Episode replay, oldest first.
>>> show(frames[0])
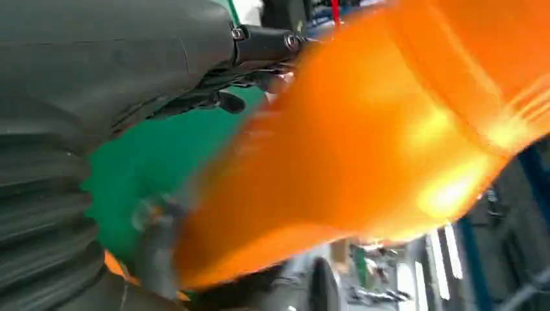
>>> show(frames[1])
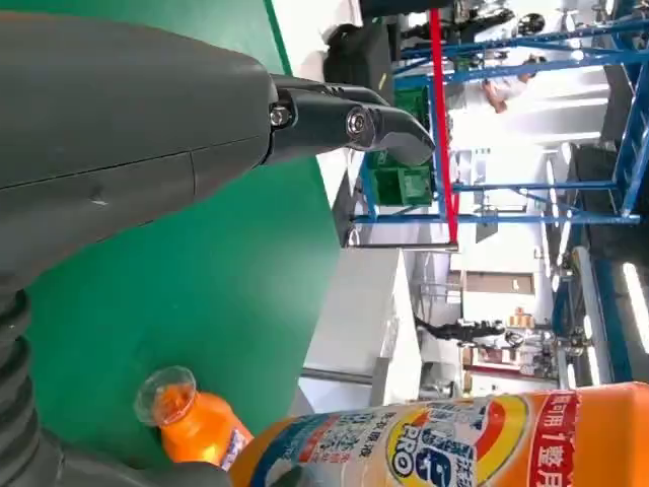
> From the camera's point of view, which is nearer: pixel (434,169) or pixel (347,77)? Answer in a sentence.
From the camera's viewpoint, the closer of pixel (434,169) and pixel (347,77) is pixel (347,77).
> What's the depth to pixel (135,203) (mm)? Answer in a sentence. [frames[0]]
From the lens, pixel (135,203) is about 404 mm away.
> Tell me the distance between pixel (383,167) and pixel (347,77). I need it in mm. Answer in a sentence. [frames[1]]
The actual distance between pixel (383,167) and pixel (347,77) is close to 1986 mm.
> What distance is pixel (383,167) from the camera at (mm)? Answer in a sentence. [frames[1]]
In camera coordinates, pixel (383,167) has a depth of 2835 mm.
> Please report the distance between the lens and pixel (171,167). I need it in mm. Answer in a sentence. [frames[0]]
Relative to the camera, pixel (171,167) sits at a depth of 476 mm.
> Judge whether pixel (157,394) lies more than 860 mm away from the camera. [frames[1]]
no
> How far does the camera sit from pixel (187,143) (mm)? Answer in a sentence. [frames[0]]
From the lens, pixel (187,143) is about 516 mm away.
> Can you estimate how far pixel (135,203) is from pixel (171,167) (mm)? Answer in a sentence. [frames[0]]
The estimated distance from pixel (135,203) to pixel (171,167) is 91 mm.
